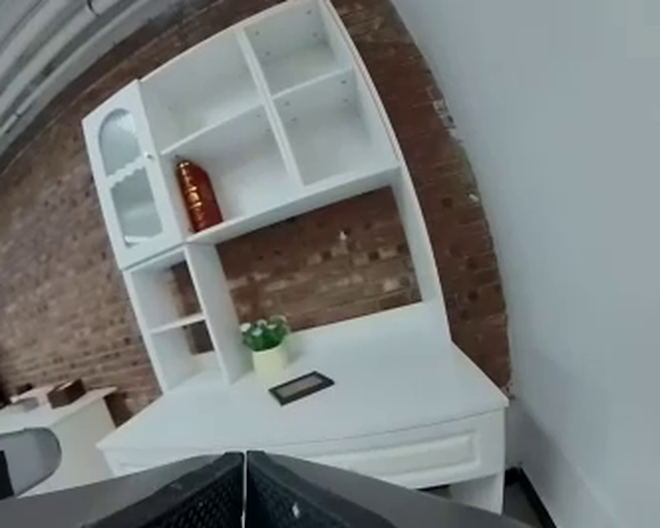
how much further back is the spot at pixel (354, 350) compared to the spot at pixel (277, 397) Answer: 25.1 centimetres
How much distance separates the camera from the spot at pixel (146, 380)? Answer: 124.2 centimetres
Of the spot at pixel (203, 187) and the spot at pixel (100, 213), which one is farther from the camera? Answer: the spot at pixel (100, 213)
